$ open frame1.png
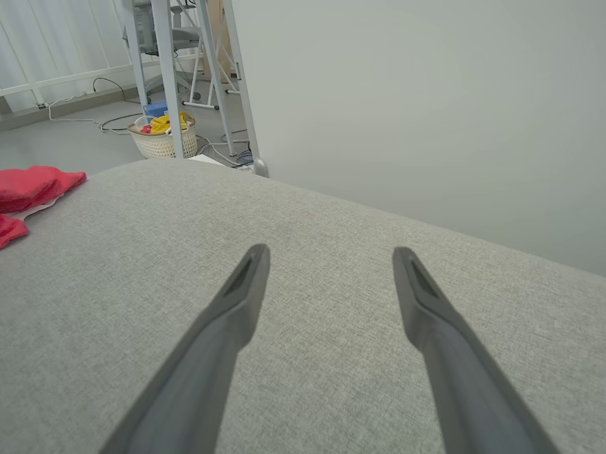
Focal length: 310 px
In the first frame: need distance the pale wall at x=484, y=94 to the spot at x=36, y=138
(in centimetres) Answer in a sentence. The distance of the pale wall at x=484, y=94 from the spot at x=36, y=138 is about 261.9 centimetres.
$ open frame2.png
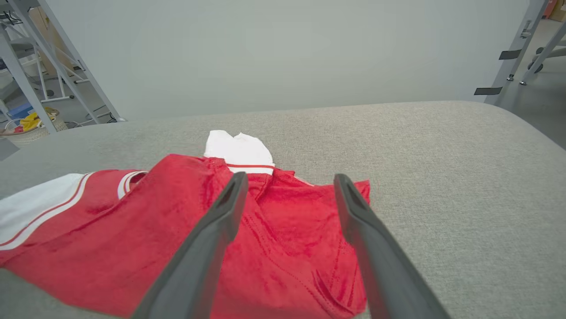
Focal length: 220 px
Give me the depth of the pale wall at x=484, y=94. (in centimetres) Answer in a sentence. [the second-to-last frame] From the lens, the pale wall at x=484, y=94 is about 37.9 centimetres away.
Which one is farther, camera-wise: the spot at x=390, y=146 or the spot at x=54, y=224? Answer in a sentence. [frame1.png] Of the spot at x=390, y=146 and the spot at x=54, y=224, the camera is farther from the spot at x=390, y=146.
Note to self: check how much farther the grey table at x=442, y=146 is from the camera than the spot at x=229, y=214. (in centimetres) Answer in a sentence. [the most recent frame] The grey table at x=442, y=146 is more remote from the camera than the spot at x=229, y=214 by 21.3 centimetres.
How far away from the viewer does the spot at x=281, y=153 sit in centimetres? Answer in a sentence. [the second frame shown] The image puts the spot at x=281, y=153 at a depth of 31.3 centimetres.
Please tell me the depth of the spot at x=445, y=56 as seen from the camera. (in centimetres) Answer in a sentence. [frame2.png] Relative to the camera, the spot at x=445, y=56 sits at a depth of 51.4 centimetres.
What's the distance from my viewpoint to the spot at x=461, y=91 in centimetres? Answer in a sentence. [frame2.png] The z-distance from the camera to the spot at x=461, y=91 is 56.4 centimetres.
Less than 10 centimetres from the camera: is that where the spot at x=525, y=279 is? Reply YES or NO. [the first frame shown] NO
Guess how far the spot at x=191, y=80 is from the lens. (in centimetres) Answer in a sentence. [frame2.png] In camera coordinates, the spot at x=191, y=80 has a depth of 64.7 centimetres.
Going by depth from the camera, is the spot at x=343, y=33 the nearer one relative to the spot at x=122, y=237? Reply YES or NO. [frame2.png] NO
